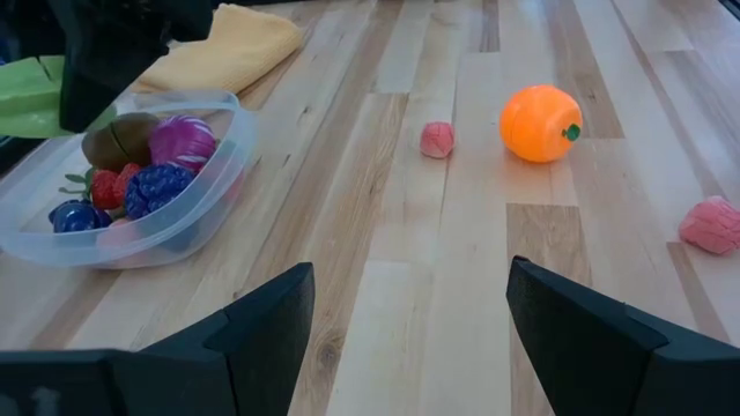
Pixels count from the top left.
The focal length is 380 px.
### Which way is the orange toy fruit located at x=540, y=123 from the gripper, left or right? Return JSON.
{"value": "right"}

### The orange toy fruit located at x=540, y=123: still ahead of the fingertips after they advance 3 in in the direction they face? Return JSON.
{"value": true}

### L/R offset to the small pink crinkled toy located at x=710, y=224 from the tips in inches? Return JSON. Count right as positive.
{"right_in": 7.0}

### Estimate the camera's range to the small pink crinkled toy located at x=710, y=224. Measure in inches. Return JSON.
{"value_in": 8.2}

